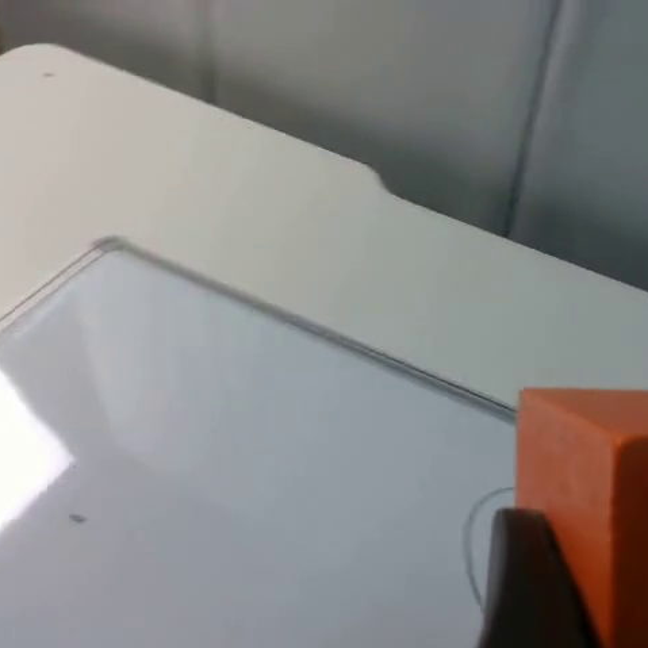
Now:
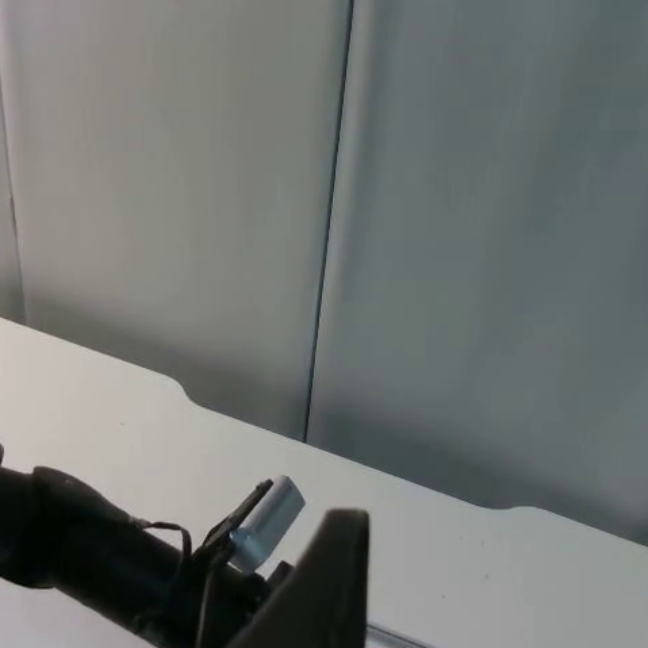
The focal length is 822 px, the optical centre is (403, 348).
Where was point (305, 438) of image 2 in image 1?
[504, 236]
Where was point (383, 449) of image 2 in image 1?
[596, 249]
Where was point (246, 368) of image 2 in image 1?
[442, 154]
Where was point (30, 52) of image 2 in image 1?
out of view
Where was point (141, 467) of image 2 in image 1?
[334, 260]
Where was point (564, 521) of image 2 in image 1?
out of view
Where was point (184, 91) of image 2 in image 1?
out of view
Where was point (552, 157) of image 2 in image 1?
out of view
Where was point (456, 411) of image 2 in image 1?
out of view
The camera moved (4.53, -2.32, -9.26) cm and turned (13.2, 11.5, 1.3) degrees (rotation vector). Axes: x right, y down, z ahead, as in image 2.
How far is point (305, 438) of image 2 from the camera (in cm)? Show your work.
Same point in image 1: (504, 236)
Lens distortion: small
Without the rotation = (504, 236) rotated by (-13.2, -11.5, -1.3) degrees = (337, 427)
Disparity in x = 337 − 305 = 32 px
Pixels from centre = 337 − 403 = -66 px
Depth = (focal length × move right − pixels from centre × move ahead) / disparity = (822 × 4.53 − (-66) × (-9.26)) / 32 = (3723.66 − 611.16) / 32 = 3112.5 / 32 = 97.3 cm
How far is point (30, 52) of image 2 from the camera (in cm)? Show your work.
Same point in image 1: out of view, so can't triangulate
Depth by eye ≈ 84.2 cm
